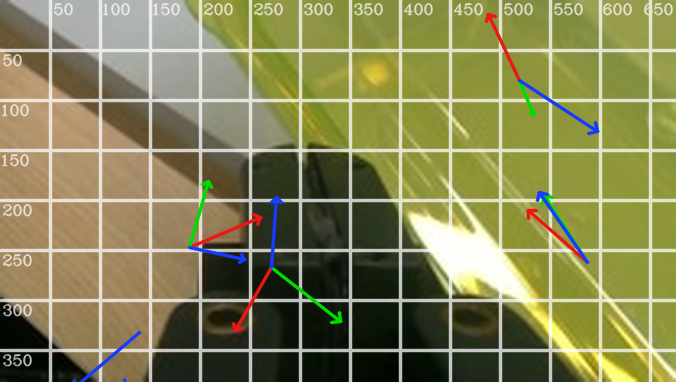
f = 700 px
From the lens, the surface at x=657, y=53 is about 20 cm away.
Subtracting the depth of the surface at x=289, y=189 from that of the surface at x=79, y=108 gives 9 cm.
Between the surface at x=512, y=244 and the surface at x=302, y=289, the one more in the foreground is the surface at x=302, y=289.
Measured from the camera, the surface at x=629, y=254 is 17 cm away.
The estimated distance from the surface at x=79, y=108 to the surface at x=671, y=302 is 16 cm.
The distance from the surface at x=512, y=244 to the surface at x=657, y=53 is 7 cm.
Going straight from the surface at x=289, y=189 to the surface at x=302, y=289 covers 2 cm.
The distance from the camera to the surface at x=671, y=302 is 17 cm.
